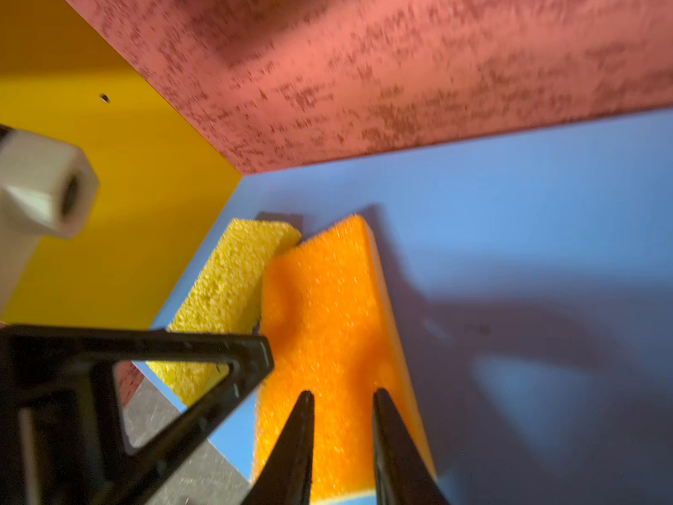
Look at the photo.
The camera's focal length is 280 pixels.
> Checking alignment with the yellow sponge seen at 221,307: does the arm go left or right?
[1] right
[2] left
2
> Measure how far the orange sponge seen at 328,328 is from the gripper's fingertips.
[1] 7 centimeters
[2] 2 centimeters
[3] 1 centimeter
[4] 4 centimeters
4
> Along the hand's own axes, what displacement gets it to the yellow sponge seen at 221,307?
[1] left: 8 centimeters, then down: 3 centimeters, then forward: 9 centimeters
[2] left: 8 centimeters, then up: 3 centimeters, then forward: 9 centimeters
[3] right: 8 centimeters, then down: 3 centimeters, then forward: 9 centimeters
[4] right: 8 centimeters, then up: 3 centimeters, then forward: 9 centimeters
1
